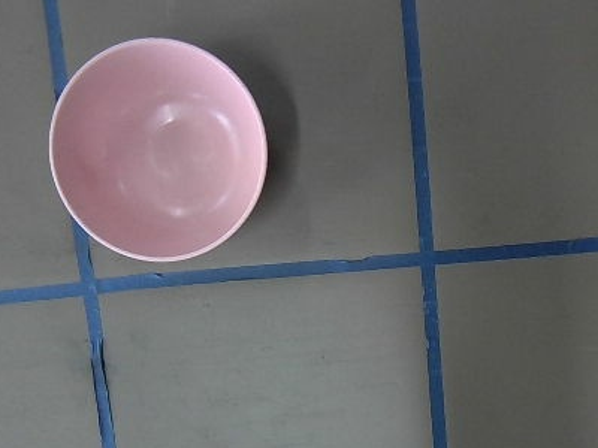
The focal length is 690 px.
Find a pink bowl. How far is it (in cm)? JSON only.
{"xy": [157, 135], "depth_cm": 47.0}
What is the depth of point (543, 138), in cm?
47.1
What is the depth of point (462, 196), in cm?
47.7
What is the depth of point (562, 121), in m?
0.469
